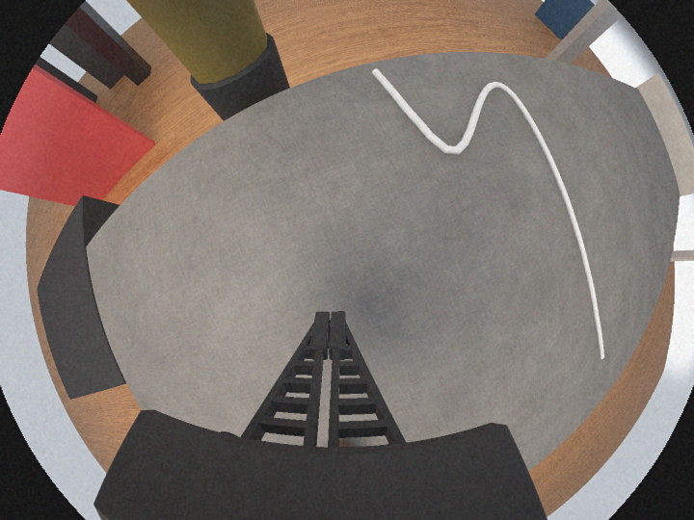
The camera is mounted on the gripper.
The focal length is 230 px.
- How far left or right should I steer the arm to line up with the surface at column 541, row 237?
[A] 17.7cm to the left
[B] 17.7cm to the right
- B
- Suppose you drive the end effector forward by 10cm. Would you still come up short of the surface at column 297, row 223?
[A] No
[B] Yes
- A
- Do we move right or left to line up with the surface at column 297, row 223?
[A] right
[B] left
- B
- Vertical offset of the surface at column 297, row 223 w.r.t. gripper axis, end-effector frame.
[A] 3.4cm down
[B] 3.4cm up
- B
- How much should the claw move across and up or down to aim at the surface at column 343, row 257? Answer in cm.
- 0.6cm to the right and 1.4cm up
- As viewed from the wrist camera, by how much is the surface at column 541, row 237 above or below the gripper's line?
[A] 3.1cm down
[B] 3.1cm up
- B
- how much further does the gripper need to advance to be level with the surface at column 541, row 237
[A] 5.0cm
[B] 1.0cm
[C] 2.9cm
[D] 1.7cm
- A
